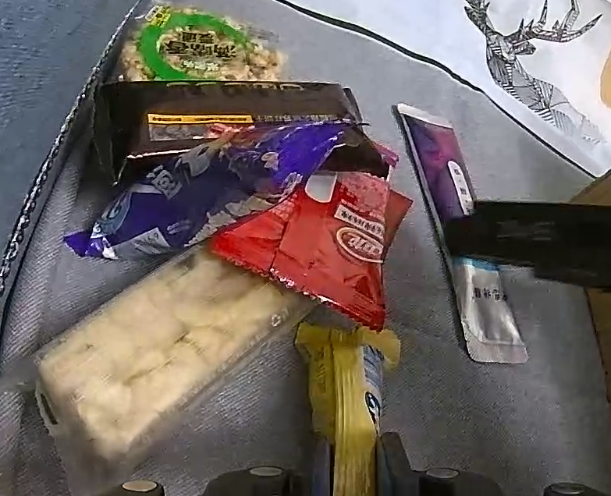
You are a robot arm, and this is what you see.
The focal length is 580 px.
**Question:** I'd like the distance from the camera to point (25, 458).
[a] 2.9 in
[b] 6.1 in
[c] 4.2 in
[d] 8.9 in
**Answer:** b

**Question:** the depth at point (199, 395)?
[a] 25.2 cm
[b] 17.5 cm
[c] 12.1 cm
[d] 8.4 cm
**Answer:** b

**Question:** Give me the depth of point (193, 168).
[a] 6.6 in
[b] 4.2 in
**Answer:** a

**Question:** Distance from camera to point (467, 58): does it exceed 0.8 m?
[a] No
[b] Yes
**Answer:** a

